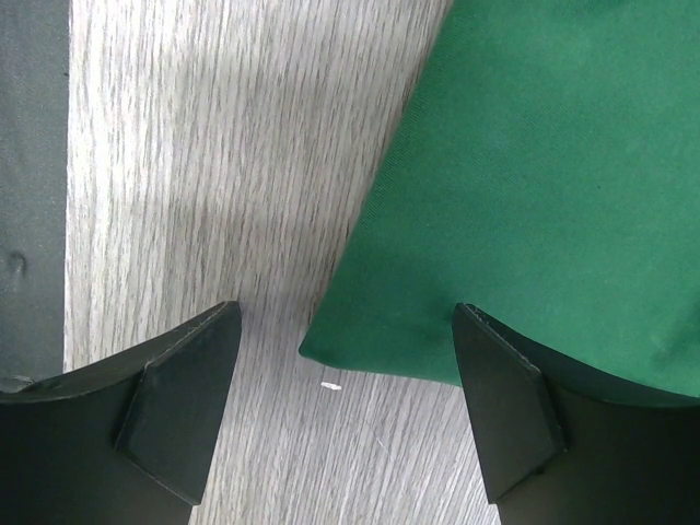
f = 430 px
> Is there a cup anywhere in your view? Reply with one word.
No
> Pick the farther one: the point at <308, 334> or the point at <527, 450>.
The point at <308, 334>
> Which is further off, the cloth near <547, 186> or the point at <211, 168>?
The cloth near <547, 186>
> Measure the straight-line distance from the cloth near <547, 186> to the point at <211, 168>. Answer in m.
0.118 m
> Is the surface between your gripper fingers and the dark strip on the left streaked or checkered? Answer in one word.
Streaked
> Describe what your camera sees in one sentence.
Two dark gripper fingers are above a green cloth lying on a grey wood-grain surface, with a dark strip along the left edge.
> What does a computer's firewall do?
Filters network traffic to block unwanted connections
